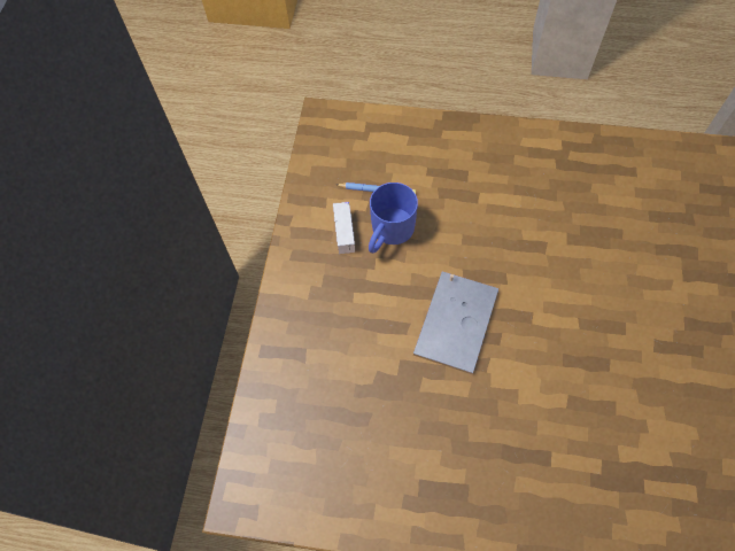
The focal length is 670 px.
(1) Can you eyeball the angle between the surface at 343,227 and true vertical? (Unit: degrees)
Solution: 90
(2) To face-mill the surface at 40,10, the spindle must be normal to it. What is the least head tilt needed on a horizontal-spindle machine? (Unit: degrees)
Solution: 0
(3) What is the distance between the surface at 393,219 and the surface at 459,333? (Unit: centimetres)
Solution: 23.6
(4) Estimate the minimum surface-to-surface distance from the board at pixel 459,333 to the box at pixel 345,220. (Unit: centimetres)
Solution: 14.9
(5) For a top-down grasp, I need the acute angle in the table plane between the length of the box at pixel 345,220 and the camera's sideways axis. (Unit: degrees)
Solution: 83
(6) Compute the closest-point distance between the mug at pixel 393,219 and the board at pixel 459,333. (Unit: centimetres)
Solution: 8.4
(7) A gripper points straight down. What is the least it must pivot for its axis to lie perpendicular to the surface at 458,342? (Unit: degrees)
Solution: 0
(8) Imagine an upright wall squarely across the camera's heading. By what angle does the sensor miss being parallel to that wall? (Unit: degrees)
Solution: 64
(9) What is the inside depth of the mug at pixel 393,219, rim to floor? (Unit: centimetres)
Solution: 7.4
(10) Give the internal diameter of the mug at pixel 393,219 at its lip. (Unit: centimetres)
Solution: 7.4
